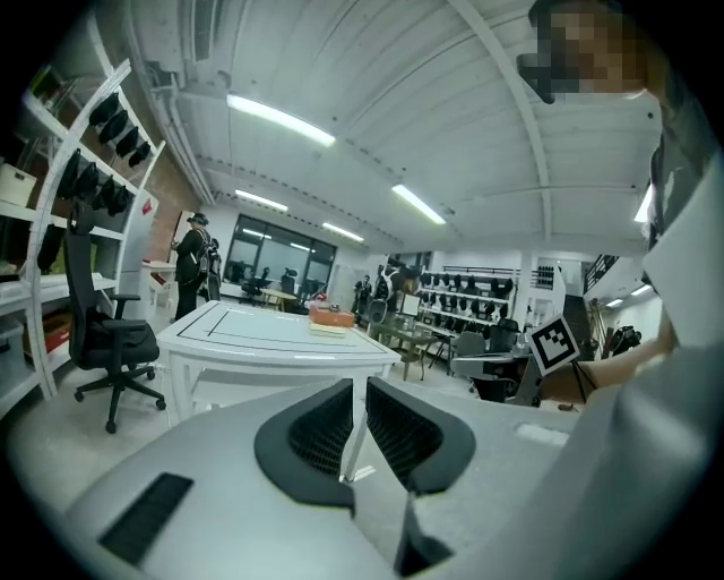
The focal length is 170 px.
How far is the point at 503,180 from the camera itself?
5.442 feet

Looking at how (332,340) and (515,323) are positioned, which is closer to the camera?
(332,340)

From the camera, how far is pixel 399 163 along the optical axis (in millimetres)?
2080

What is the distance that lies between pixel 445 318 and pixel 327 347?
3.225 meters

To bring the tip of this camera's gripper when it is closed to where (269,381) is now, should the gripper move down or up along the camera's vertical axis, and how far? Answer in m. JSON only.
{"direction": "down", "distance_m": 0.323}

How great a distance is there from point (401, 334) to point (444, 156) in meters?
2.340

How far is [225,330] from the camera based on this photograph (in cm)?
47.1

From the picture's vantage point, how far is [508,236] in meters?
2.853

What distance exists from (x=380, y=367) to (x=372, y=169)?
255.4cm

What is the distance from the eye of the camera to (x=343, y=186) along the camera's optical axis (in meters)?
3.004

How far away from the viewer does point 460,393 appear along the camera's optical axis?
192.3 cm

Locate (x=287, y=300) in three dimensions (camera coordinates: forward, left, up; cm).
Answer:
(305.3, 138.0, -19.7)

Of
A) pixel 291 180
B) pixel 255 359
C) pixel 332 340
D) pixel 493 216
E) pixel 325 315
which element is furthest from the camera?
pixel 291 180

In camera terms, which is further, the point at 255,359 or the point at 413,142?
the point at 413,142

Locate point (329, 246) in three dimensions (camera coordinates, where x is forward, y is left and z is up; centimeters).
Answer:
(531.9, 101.0, 141.5)

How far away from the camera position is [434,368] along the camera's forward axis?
2.723 meters

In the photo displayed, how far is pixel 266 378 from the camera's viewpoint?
0.617 m

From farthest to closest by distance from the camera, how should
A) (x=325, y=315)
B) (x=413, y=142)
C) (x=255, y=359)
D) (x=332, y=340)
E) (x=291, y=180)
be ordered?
(x=291, y=180), (x=413, y=142), (x=325, y=315), (x=332, y=340), (x=255, y=359)

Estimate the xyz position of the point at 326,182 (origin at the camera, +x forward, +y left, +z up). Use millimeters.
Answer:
(2973, 681, 2104)

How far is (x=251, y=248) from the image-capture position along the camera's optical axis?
4430 millimetres

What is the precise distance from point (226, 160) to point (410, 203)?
149.34 inches

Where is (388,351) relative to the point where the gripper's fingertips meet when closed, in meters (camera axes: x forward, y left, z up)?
(0.596, -0.110, -0.212)

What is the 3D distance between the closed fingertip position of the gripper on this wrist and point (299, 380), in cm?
72.9

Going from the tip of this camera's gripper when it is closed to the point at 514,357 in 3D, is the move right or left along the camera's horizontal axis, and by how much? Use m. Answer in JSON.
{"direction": "right", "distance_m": 0.211}

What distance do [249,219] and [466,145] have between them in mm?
5347

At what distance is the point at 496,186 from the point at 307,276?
4972 mm

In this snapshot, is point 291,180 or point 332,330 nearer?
point 332,330
